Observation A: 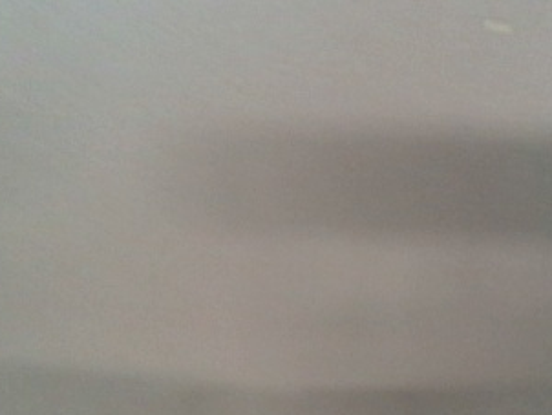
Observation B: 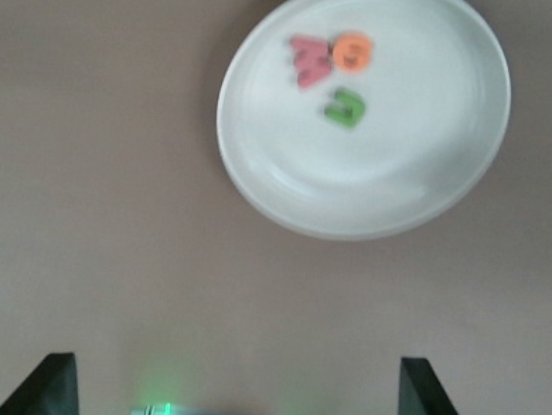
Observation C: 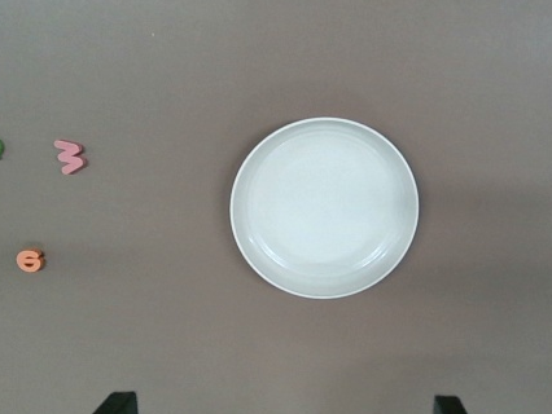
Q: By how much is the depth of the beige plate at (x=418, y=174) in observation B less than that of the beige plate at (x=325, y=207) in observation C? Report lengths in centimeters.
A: 12.8
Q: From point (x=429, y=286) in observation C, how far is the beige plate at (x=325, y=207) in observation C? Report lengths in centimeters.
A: 15.6
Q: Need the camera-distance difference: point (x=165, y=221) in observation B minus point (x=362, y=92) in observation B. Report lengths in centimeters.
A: 7.1
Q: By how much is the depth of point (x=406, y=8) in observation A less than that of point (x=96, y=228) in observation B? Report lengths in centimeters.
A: 25.3
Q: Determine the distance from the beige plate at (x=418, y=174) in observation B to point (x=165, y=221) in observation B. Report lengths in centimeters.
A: 20.4
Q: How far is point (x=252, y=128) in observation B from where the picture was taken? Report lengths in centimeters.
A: 38.7
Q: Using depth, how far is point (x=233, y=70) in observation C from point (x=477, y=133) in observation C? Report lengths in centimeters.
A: 26.2
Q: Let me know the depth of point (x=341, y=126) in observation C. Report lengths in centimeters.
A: 50.6
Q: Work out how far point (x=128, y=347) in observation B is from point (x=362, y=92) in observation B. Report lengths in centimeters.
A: 33.9
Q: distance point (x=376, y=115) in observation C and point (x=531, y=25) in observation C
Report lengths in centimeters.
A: 17.9
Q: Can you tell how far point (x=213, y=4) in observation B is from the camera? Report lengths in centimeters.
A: 33.8
